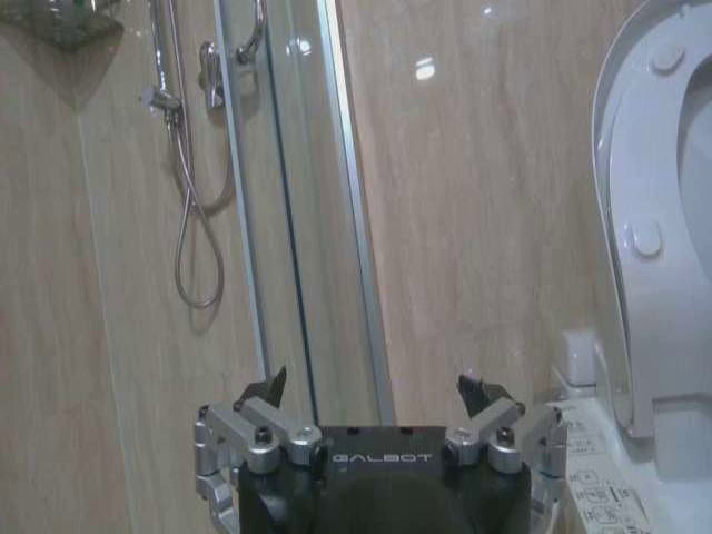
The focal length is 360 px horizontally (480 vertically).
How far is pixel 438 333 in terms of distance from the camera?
2.767 feet

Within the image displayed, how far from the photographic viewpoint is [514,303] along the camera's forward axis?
0.81 m

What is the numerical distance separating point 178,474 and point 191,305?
373 mm

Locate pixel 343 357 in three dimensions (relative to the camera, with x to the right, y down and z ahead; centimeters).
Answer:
(-3.8, 13.8, 76.7)

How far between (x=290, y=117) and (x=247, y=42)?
10.3 cm

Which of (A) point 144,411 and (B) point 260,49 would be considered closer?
(B) point 260,49

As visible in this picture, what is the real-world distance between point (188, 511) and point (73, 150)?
2.823 feet

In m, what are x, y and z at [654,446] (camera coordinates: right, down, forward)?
(0.363, 0.164, 0.445)

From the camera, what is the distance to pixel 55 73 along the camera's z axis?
1.04m

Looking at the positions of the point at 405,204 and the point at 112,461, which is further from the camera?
the point at 112,461

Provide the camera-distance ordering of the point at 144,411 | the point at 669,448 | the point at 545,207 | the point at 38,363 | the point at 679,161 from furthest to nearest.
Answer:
1. the point at 144,411
2. the point at 38,363
3. the point at 545,207
4. the point at 679,161
5. the point at 669,448

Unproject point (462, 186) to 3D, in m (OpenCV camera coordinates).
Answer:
(0.237, -0.148, 0.851)

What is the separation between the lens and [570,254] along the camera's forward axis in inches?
31.31

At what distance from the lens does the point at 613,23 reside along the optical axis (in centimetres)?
76.4

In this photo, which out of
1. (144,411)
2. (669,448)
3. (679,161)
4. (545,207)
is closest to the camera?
(669,448)

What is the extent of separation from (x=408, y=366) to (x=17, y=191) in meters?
1.05

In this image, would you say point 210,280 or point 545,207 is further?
point 210,280

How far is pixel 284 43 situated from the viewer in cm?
61.6

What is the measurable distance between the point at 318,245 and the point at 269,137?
7.43 inches

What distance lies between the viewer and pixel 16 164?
936 millimetres

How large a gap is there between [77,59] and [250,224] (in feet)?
3.50

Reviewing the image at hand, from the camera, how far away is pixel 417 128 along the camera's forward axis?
886mm

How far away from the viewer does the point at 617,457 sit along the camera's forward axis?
46.7 cm
